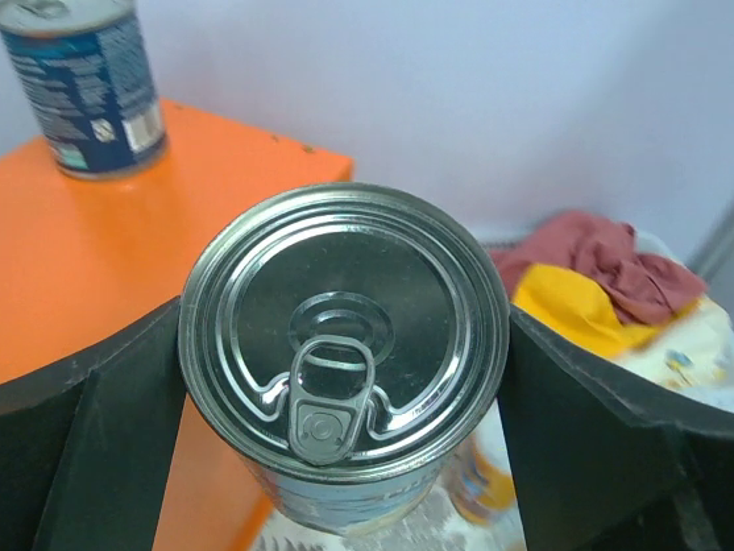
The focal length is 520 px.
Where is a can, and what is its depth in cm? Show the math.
Pixel: (73, 38)
Opposite edges: (25, 93), (148, 64)
Apparent size = √((148 - 25)² + (93 - 64)²) = 126 px
Physical size ≈ 7.9 cm
Depth = focal length · physical size / apparent size = 520 · 7.9 / 126 = 32.6 cm
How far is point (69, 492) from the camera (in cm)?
8.1
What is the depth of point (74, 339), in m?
0.277
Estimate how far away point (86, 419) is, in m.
0.086
